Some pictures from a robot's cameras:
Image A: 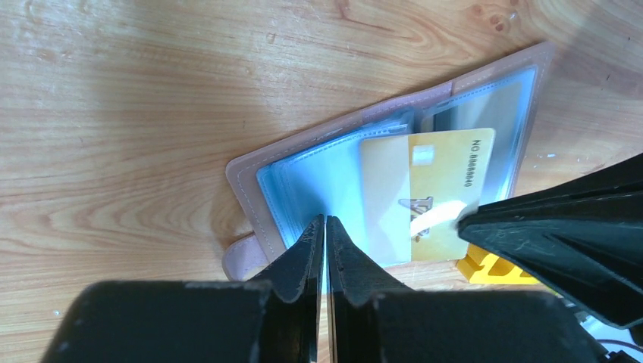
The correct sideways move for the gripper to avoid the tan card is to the left.
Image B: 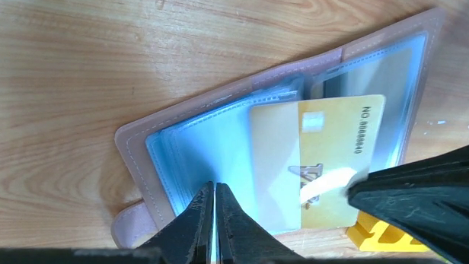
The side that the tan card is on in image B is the right.
